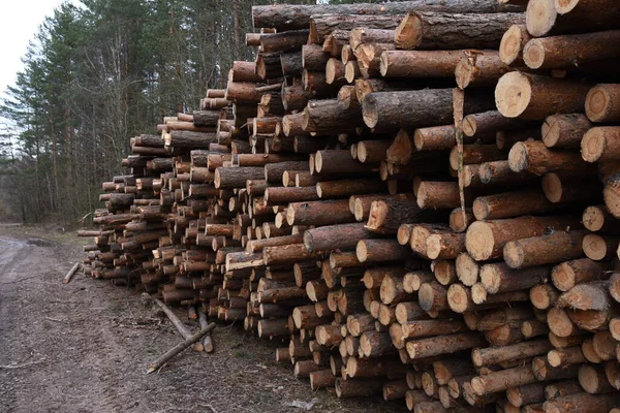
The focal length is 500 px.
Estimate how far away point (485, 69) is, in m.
3.29
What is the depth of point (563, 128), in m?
2.72
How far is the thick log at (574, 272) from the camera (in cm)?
300.7
